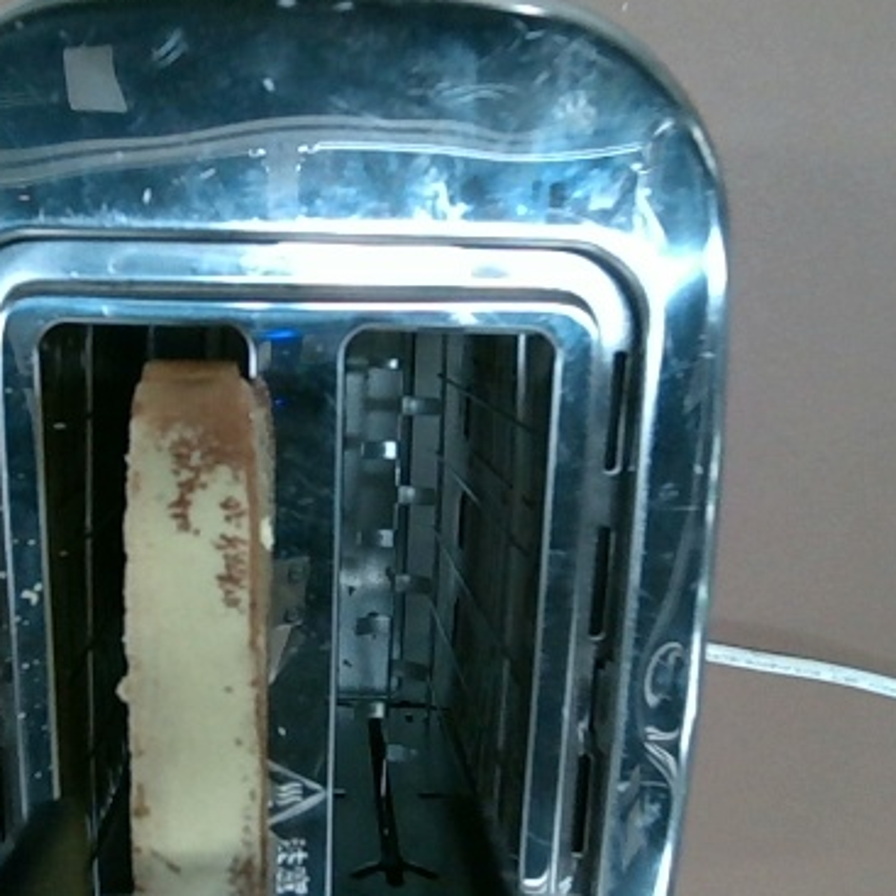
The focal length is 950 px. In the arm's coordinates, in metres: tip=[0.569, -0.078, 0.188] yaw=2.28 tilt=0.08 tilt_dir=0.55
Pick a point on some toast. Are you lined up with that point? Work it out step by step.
Toast: pixel (201, 687)
Going straight down, the gripper lands at: (260, 838)
Gap right in the image ≈ -0.005 m
Gap up in the image ≈ 0.040 m
Image right, in the arm's axes = (cos(yaw), sin(yaw)) = (cos(2.28), sin(2.28)) = (-0.651, 0.759)
Image up, in the arm's axes = (-sin(yaw), cos(yaw)) = (-0.759, -0.651)
Move = gap right × image right + gap up × image up = -0.005 × (-0.651, 0.759) + 0.040 × (-0.759, -0.651) = (-0.027, -0.030) m
Goal = tip + move = (0.569, -0.078) + (-0.027, -0.030) = (0.542, -0.108) m
Distance to move = √((-0.027)² + (-0.030)²) = 0.040 m
Lined up (within 0.02 m)? 0.040 ≥ 0.02, so no
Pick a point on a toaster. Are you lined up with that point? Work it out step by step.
Toaster: pixel (294, 101)
Going straight down, the gripper lands at: (260, 838)
Gap right in the image ≈ 0.008 m
Gap up in the image ≈ 0.123 m
Image right, in the arm's axes = (cos(yaw), sin(yaw)) = (cos(2.28), sin(2.28)) = (-0.651, 0.759)
Image up, in the arm's axes = (-sin(yaw), cos(yaw)) = (-0.759, -0.651)
Move = gap right × image right + gap up × image up = 0.008 × (-0.651, 0.759) + 0.123 × (-0.759, -0.651) = (-0.099, -0.074) m
Goal = tip + move = (0.569, -0.078) + (-0.099, -0.074) = (0.470, -0.152) m
Distance to move = √((-0.099)² + (-0.074)²) = 0.124 m
Lined up (within 0.02 m)? 0.124 ≥ 0.02, so no
